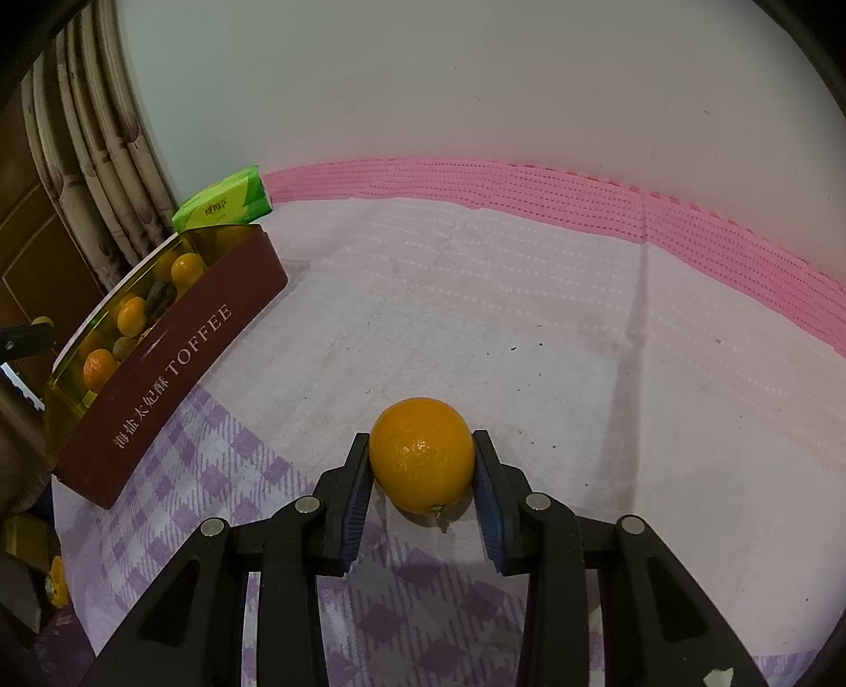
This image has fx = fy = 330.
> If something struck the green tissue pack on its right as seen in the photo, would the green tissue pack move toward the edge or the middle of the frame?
the edge
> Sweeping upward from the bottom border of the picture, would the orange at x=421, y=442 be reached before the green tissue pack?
yes
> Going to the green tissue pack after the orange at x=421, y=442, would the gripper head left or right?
left
